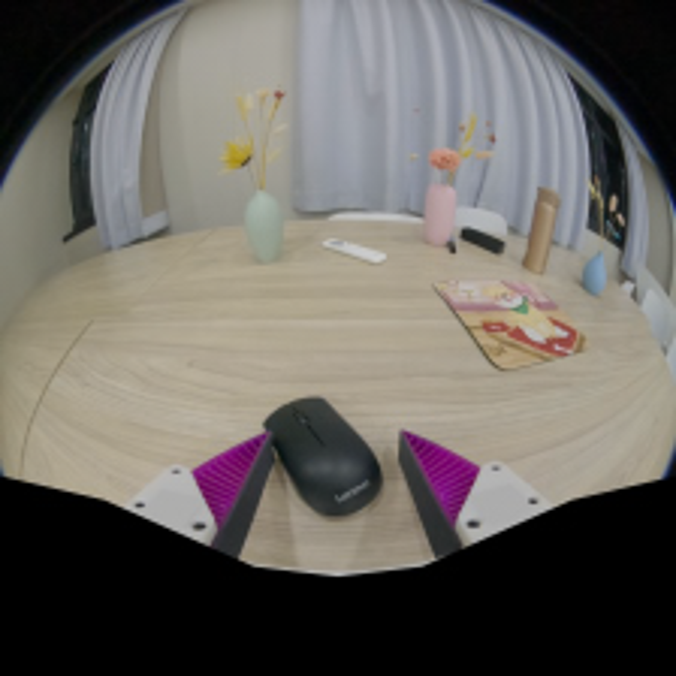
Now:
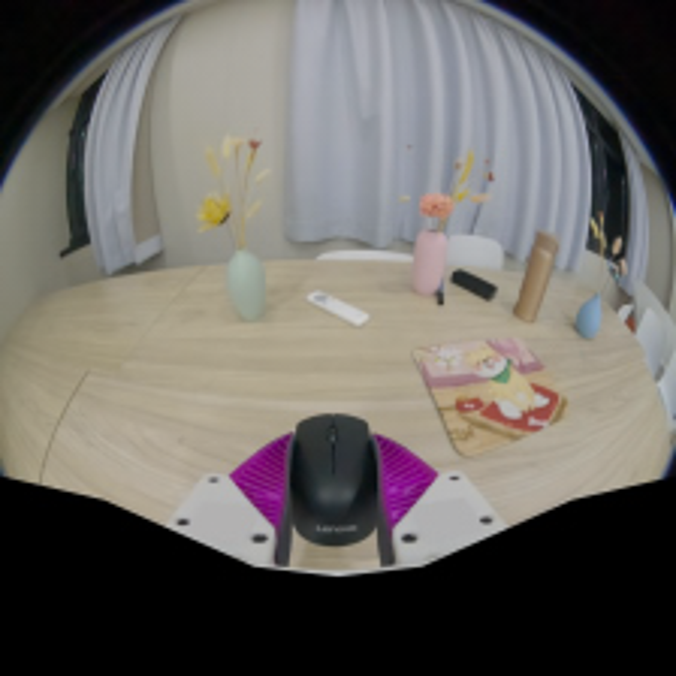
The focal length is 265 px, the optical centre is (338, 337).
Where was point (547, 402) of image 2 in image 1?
[567, 335]
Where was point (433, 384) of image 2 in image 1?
[457, 308]
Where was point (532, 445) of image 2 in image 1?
[562, 368]
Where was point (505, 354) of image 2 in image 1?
[521, 293]
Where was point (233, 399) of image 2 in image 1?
[252, 322]
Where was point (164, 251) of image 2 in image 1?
[170, 226]
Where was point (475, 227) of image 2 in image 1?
[478, 201]
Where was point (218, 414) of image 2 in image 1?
[235, 336]
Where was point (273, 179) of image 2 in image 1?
[281, 153]
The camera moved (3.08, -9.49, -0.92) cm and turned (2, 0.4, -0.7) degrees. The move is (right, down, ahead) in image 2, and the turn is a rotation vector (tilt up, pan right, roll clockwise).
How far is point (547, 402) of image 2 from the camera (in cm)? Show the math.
Same point in image 1: (567, 335)
Lens distortion: too large to triangulate
Depth by eye ≈ 31.6 cm
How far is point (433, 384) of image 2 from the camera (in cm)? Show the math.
Same point in image 1: (457, 308)
Lens distortion: too large to triangulate
Depth by eye ≈ 36.1 cm
